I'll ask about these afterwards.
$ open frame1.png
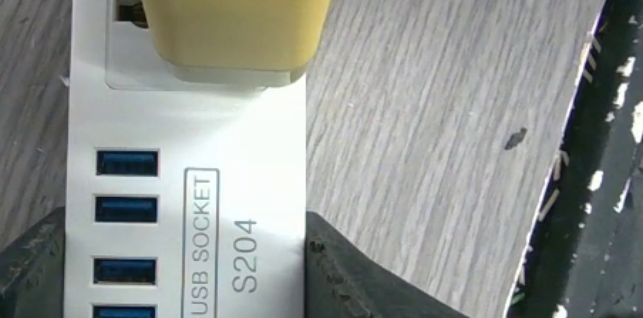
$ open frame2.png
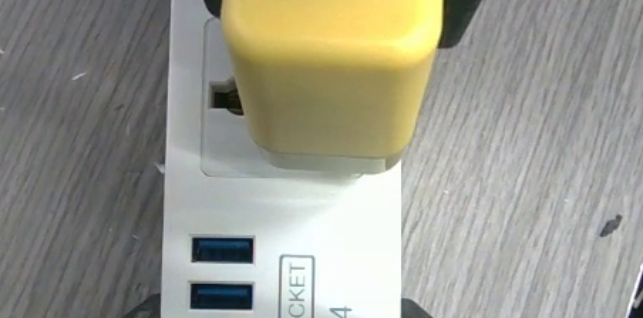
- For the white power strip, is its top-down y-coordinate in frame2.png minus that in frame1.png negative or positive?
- positive
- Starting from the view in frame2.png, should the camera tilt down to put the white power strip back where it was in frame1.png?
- yes
